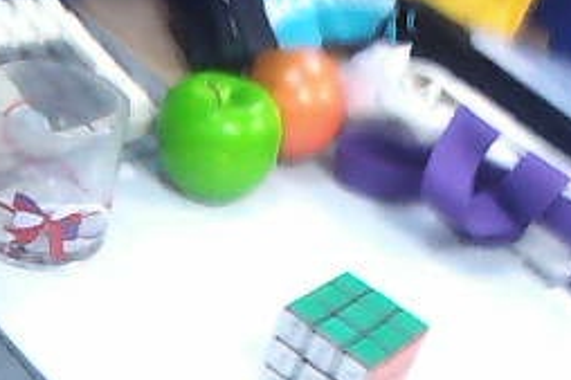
Question: With the camera turned upside down around its lens axis, which side of the green apple would the cube seen at <345, 347> be on, left or right?
Answer: left

Question: Would shifting the green apple a little to the right in the picture bring it closer to the cube seen at <345, 347> there?
Answer: yes

